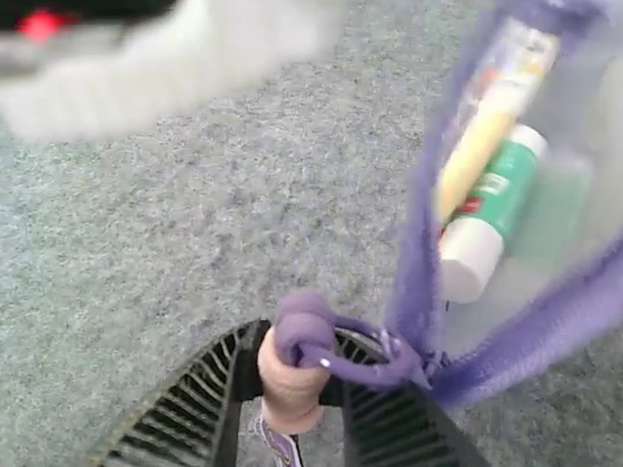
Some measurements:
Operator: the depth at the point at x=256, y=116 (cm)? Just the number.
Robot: 37.5
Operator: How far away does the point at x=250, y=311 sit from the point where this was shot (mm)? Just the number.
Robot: 271
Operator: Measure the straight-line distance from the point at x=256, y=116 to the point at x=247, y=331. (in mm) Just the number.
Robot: 278
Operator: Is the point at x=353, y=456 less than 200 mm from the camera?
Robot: Yep
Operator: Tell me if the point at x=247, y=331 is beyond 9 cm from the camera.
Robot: Yep
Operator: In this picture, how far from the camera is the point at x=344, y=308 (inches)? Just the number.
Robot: 10.3
